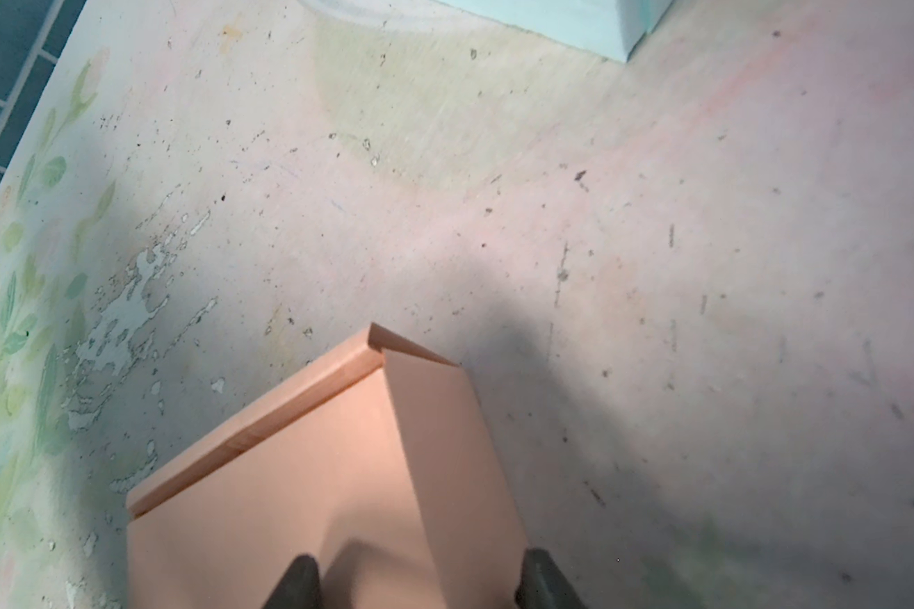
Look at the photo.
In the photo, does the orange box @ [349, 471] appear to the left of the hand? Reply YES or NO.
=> YES
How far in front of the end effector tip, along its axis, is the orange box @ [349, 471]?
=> About 0.4 in
